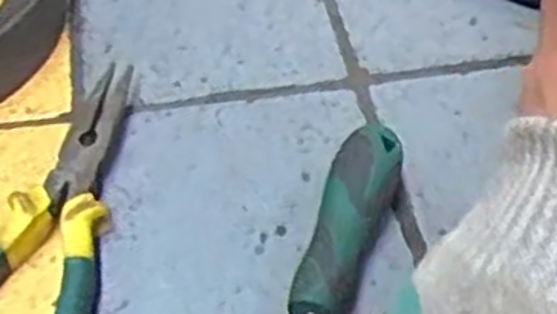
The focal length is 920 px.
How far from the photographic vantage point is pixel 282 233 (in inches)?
17.48

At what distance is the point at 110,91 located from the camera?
49.3cm

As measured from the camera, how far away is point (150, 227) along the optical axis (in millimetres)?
450

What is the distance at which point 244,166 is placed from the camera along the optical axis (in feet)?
1.557

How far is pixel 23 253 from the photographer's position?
43.0 centimetres

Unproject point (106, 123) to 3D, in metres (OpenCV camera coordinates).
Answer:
(-0.085, -0.017, 0.472)

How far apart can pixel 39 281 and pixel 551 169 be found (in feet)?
0.857

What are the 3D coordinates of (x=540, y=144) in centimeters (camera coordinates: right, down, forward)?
(7.3, -0.3, 24.9)

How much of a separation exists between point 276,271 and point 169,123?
0.113m

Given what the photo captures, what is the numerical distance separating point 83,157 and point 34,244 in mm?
49

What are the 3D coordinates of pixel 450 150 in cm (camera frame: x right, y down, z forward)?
(9.1, -0.3, 48.1)

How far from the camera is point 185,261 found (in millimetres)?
435

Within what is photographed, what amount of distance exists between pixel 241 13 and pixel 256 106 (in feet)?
0.277

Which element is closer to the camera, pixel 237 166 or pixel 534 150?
pixel 534 150

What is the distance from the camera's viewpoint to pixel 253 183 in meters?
0.465

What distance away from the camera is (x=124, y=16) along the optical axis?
21.96 inches

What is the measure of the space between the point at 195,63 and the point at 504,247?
1.035 ft

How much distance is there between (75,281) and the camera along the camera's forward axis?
0.406 meters

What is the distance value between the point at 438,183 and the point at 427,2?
0.154m
